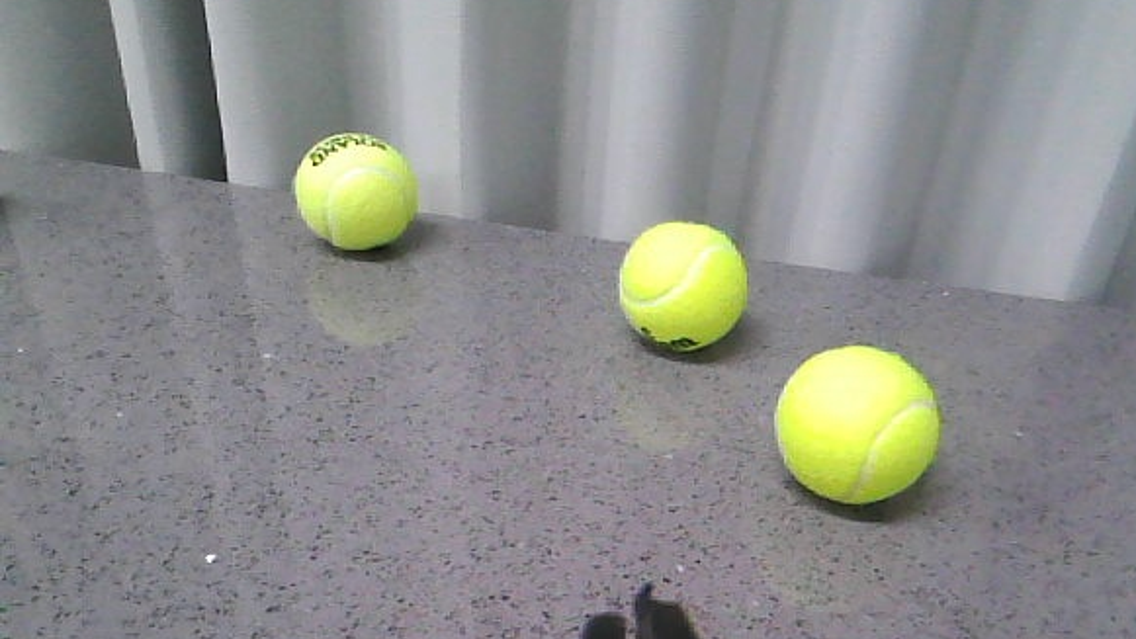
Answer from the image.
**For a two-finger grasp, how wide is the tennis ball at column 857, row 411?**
around 0.066 meters

